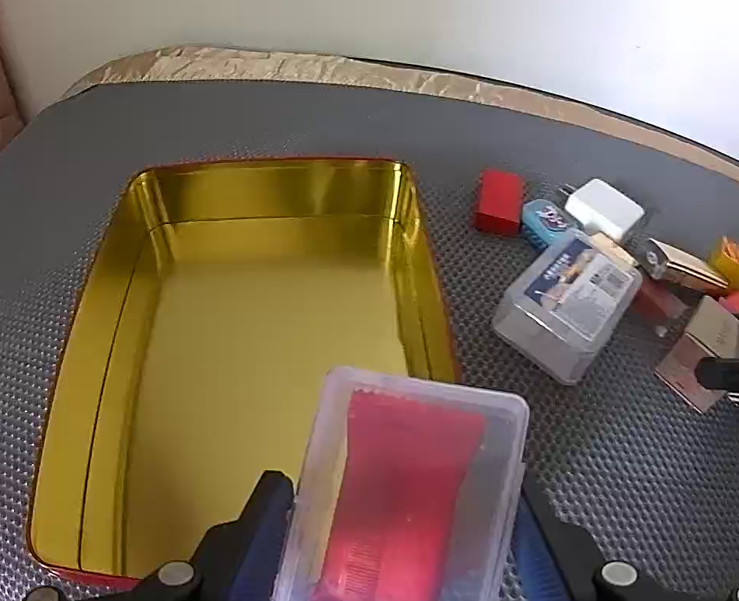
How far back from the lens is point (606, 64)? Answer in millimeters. 466 millimeters
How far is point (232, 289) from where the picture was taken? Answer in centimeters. 28.3 centimeters
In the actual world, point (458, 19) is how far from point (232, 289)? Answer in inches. 16.4 inches
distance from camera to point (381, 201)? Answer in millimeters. 301 millimeters
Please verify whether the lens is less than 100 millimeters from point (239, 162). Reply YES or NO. NO
